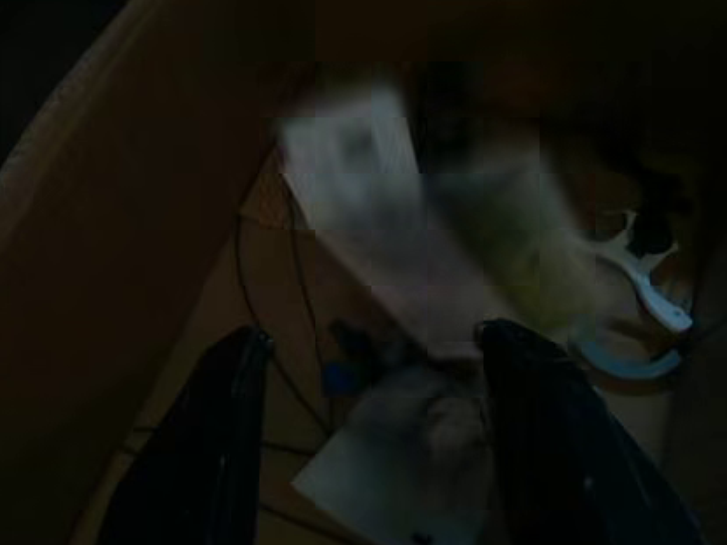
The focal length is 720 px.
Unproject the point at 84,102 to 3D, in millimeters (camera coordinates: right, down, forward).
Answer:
(-92, -56, 229)

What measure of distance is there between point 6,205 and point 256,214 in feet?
0.619

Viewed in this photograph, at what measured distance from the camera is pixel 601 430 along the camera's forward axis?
8.0 cm

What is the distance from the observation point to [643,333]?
0.344m

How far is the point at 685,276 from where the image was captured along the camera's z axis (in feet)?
1.185

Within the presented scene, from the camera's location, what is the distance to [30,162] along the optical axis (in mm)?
214

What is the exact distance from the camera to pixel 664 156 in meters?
0.398

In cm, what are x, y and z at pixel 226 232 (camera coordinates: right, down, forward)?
(-7.3, -2.2, 37.9)

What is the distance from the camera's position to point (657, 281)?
1.181 ft

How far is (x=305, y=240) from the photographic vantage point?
0.378 meters

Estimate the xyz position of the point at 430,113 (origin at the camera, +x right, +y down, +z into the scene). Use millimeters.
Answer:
(38, -93, 415)

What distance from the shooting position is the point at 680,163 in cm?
39.5

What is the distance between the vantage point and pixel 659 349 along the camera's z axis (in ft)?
1.122
